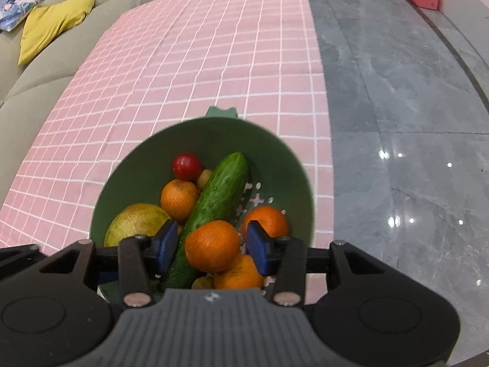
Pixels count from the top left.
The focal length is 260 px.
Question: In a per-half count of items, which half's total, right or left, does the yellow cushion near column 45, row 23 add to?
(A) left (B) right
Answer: (A) left

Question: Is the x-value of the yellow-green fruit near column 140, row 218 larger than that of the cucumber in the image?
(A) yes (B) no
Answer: (B) no

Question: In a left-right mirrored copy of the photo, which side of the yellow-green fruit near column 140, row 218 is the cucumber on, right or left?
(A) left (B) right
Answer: (A) left

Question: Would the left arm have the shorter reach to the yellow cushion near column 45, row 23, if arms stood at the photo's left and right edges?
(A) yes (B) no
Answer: (A) yes

